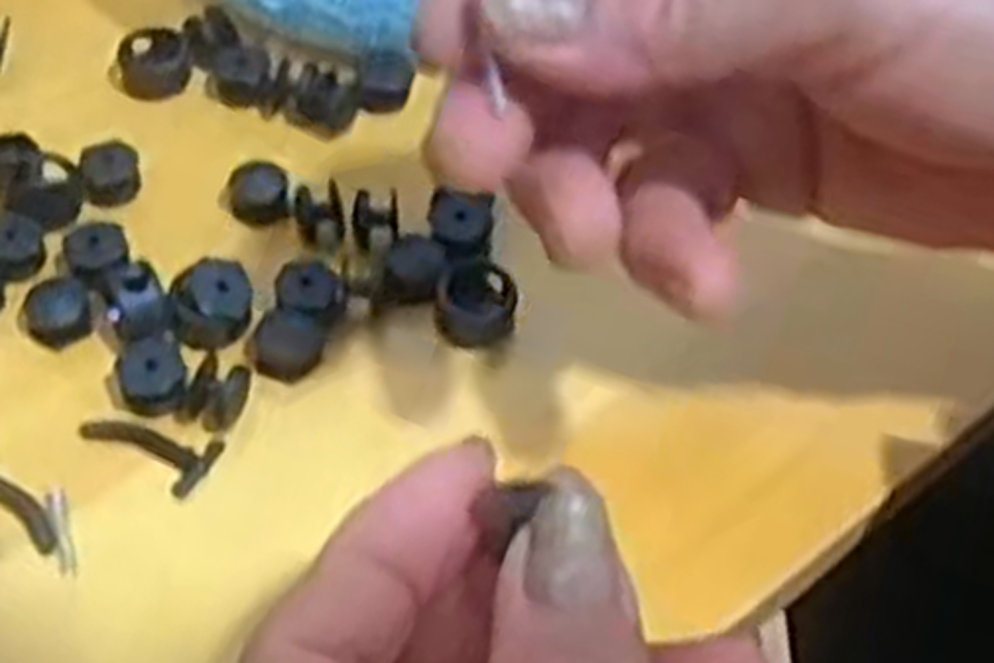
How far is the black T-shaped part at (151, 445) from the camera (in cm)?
29.7
